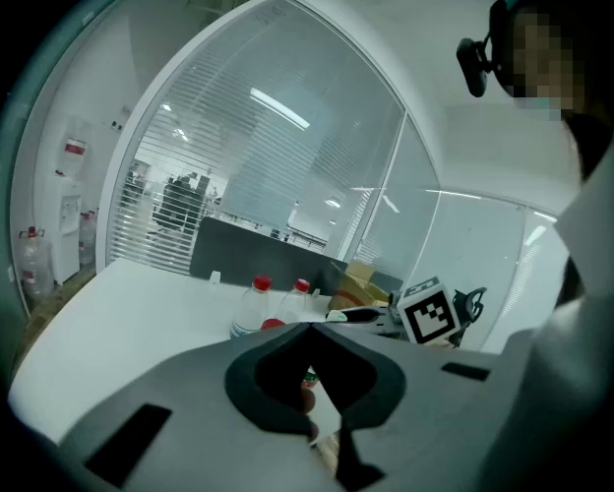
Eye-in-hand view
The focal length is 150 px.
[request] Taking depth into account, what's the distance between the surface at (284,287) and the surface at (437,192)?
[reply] roughly 2.208 metres
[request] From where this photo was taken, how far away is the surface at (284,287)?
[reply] roughly 0.727 metres
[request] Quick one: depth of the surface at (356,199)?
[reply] roughly 0.876 metres
